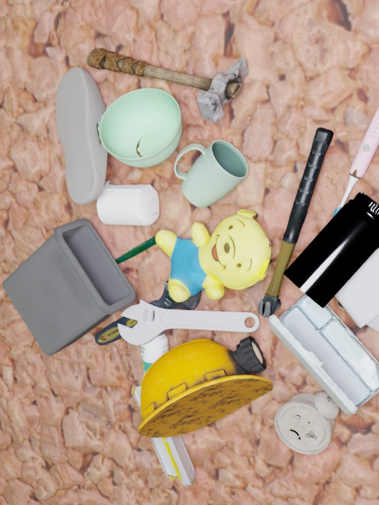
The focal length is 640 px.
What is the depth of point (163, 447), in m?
1.26
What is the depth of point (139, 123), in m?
1.10
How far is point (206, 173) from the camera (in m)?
1.07
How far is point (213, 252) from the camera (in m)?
1.10
